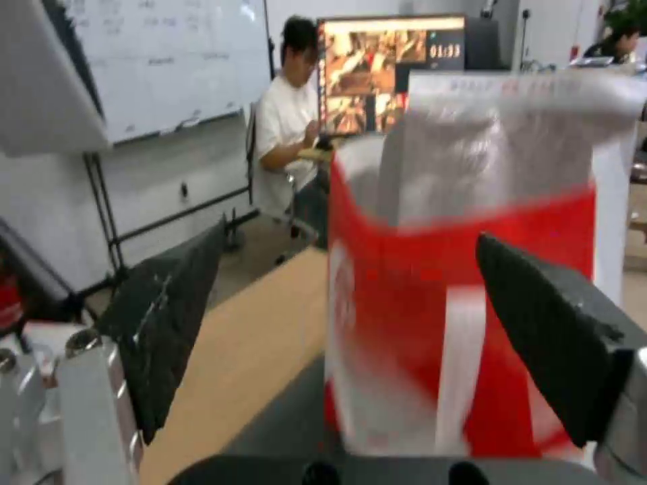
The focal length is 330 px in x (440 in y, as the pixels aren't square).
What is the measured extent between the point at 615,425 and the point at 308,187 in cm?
198.7

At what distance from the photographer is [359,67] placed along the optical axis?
1398 millimetres

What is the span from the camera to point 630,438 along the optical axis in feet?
0.224

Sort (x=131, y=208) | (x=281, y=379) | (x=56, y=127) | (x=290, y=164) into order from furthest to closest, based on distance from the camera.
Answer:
(x=131, y=208) > (x=290, y=164) > (x=56, y=127) > (x=281, y=379)

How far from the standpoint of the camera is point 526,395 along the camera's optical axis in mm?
199

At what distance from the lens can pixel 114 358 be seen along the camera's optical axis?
7.2 cm

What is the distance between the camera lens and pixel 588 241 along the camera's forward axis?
198mm

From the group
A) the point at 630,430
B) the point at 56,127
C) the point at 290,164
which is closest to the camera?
the point at 630,430

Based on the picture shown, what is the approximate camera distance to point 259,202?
2.199m

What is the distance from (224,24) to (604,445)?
10.773 ft

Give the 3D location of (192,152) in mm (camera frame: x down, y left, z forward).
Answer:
(-621, 1174, 2970)

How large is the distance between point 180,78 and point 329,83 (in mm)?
1786

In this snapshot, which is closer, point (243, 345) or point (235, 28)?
point (243, 345)

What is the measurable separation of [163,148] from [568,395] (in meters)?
3.101

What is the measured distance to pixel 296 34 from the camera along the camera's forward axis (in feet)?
6.333

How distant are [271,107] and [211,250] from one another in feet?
6.737

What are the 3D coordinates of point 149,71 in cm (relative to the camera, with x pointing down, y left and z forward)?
(-98.6, 131.3, 248.1)

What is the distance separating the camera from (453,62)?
1353 mm

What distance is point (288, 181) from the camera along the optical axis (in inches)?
80.64

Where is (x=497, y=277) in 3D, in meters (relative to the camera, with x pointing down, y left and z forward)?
(0.009, -0.059, 0.110)

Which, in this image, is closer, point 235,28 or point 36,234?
point 36,234

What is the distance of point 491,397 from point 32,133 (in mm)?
1710

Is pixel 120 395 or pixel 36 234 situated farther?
pixel 36 234
